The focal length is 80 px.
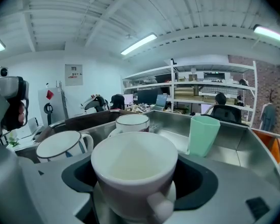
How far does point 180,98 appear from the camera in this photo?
1.77 m

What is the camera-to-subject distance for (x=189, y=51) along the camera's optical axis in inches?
71.79

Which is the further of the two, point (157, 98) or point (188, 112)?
point (188, 112)

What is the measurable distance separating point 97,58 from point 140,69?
6.855ft

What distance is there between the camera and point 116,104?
53.37 inches

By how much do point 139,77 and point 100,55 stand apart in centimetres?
161.2

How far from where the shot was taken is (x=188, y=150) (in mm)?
175

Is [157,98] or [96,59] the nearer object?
[157,98]

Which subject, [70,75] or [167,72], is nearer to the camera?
[70,75]

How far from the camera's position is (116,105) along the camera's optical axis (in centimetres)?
135.5

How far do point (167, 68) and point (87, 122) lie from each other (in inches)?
83.75

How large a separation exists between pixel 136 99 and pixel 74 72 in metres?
1.93

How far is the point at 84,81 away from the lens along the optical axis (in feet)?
5.84

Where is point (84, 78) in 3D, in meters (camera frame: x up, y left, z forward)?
(0.943, 1.526, 1.759)

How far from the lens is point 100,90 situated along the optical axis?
2233mm

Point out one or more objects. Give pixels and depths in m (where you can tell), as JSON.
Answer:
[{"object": "white cup", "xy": [134, 176]}, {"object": "green tumbler", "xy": [203, 134], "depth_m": 0.139}]

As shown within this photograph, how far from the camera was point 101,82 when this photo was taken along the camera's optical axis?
2232 millimetres

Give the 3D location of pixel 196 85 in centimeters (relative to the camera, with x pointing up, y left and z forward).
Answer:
(62.4, -131.4, 153.8)
